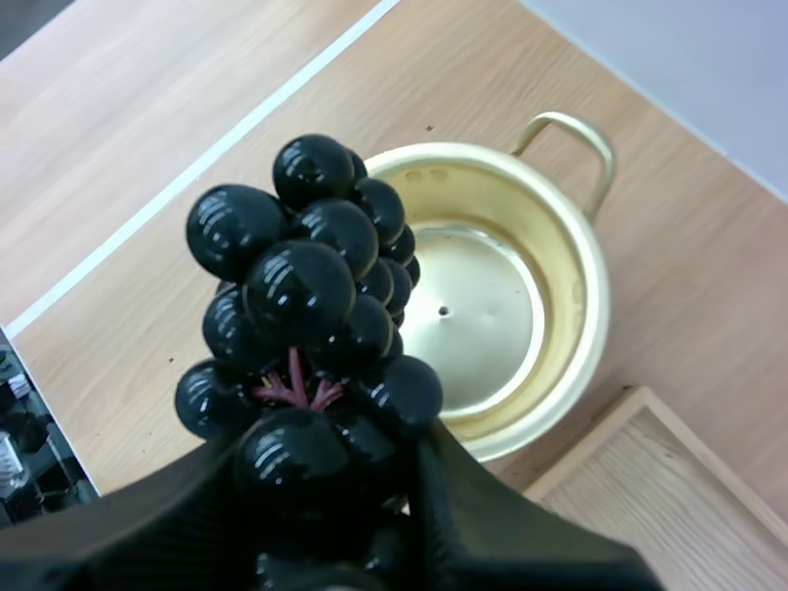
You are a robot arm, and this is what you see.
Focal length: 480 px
From the lens, the open pot at pixel <569, 289> is about 23 cm away.
The span of the grape at pixel <302, 309> from edge to edge is 2 cm.
The estimated depth of the grape at pixel <302, 309> from the camera is 9 cm.
